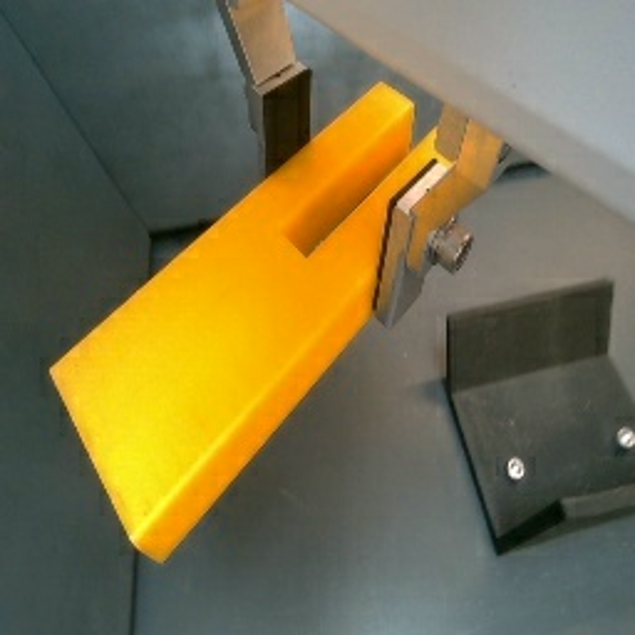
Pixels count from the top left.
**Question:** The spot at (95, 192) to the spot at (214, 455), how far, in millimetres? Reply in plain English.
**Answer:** Straight-line distance, the spot at (95, 192) to the spot at (214, 455): 245 millimetres.

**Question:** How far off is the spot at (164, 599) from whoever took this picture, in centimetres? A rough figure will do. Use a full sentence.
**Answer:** The estimated depth of the spot at (164, 599) from the camera is 22 centimetres.

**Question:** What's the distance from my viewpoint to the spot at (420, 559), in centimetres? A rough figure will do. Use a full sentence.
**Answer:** The spot at (420, 559) lies at roughly 22 centimetres from the camera.

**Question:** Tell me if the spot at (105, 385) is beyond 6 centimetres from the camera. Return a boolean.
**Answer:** True

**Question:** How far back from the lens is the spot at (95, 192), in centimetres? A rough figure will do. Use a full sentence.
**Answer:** The estimated depth of the spot at (95, 192) from the camera is 29 centimetres.

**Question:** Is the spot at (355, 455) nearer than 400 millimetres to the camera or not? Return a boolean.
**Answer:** True

